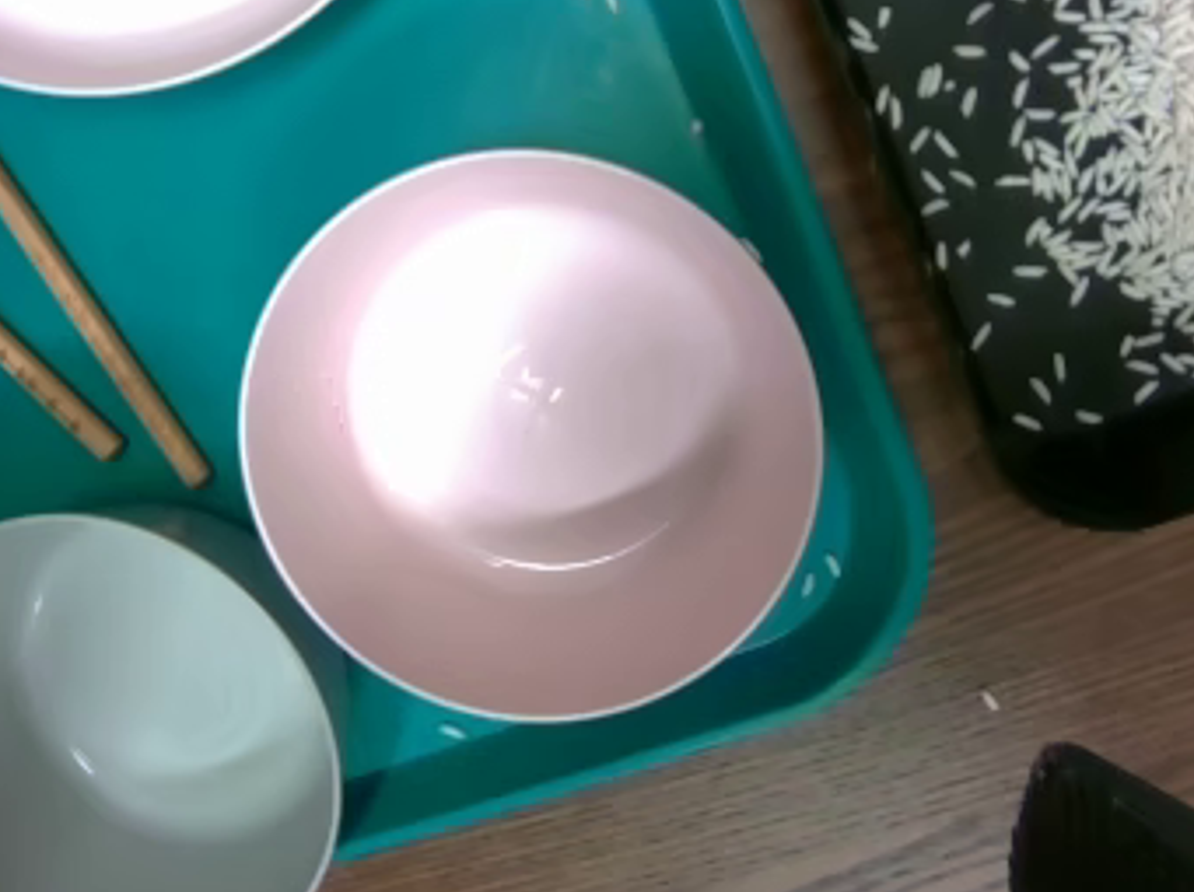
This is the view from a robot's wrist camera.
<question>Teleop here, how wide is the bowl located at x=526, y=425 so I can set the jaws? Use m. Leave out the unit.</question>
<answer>0.124</answer>
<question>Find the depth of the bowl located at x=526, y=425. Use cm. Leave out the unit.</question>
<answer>27.8</answer>
